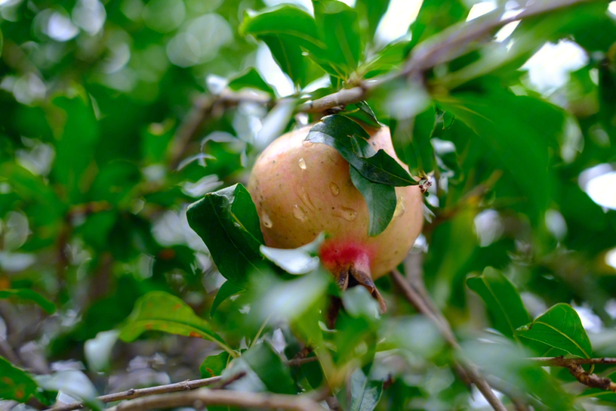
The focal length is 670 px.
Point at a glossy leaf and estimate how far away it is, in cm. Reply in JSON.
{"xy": [166, 319], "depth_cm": 28.9}
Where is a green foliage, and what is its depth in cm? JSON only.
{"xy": [229, 232], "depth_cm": 29.1}
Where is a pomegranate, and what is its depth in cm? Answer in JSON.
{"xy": [331, 208], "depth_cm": 28.8}
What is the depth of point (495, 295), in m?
0.34
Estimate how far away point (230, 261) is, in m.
0.29
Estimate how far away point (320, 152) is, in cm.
29.5
